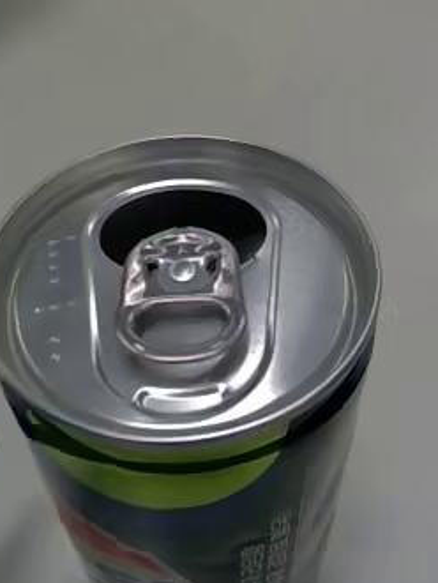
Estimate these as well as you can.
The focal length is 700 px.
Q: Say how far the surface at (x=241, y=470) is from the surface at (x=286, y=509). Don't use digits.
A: two centimetres
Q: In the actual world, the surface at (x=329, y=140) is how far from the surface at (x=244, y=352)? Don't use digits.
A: twenty centimetres
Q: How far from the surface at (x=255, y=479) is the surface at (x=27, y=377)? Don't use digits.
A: three centimetres
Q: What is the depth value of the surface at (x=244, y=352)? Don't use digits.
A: nine centimetres
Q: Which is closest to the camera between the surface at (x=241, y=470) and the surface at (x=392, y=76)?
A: the surface at (x=241, y=470)
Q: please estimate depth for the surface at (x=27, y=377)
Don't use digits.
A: nine centimetres
